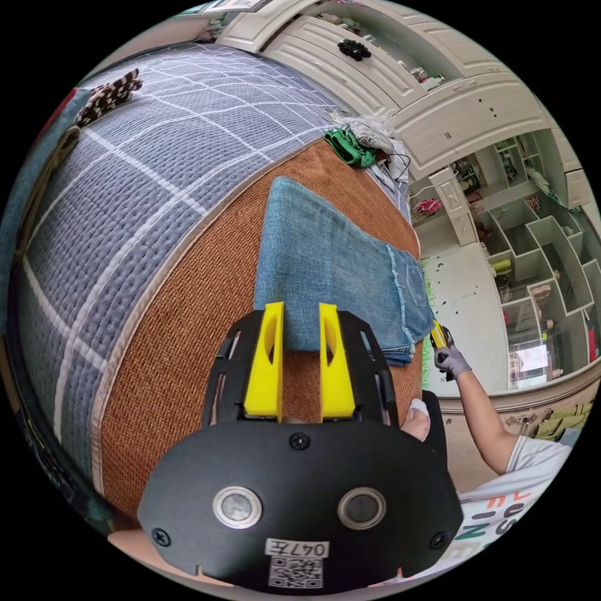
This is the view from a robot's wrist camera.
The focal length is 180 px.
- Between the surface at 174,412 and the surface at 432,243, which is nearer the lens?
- the surface at 174,412
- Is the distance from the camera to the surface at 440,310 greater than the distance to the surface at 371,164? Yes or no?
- yes
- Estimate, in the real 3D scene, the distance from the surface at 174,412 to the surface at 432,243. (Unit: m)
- approximately 3.243 meters
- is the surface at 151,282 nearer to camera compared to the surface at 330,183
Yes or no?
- yes
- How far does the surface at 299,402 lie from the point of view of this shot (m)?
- approximately 0.268 meters
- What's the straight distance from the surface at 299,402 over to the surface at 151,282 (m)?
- approximately 0.286 meters
